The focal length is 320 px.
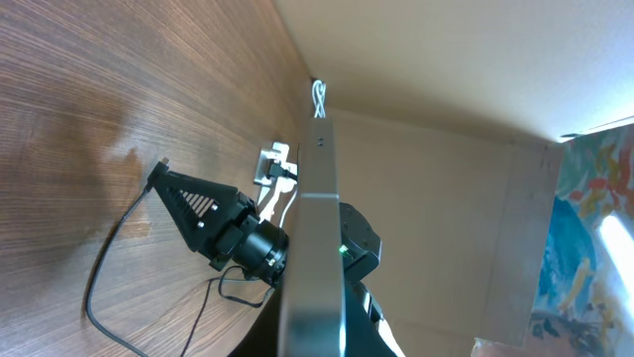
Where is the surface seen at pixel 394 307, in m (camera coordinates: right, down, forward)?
(0.252, 0.420, 1.045)

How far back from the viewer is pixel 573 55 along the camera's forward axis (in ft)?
1.69

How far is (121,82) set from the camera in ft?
0.93

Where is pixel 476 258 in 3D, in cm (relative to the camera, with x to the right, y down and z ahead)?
(50.7, 25.1, 101.6)

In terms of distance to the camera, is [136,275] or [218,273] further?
[218,273]

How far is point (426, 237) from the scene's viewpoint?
104.2cm

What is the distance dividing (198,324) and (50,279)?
1.107 feet

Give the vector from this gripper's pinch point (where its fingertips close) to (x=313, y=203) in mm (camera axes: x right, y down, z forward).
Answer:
(0, -27, -9)

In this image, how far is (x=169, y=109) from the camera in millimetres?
354

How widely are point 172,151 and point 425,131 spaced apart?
87.5 centimetres

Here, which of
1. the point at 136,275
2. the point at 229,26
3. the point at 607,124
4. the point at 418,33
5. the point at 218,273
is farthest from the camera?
the point at 607,124

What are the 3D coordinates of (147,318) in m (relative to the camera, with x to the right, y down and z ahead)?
(-0.215, 0.176, 0.402)

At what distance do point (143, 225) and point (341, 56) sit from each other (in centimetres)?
53.5

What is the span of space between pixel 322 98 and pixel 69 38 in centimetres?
76.9

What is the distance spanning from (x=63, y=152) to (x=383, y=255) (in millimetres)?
952

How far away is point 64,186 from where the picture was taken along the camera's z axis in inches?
10.04

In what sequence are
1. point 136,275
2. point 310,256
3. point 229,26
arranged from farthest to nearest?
point 229,26, point 136,275, point 310,256

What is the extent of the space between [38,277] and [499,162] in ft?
3.68

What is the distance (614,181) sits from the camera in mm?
2380

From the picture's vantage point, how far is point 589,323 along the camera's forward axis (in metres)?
2.33

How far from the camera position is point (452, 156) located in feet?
3.44

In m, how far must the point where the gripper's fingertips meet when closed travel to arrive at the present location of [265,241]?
0.24

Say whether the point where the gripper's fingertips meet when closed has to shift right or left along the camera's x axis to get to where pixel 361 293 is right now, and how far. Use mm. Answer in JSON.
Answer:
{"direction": "right", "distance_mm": 51}

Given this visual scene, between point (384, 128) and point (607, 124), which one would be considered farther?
point (384, 128)

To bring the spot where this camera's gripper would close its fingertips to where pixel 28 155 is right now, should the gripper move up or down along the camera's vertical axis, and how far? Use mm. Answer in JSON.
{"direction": "up", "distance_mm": 51}

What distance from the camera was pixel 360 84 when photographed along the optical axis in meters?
0.85
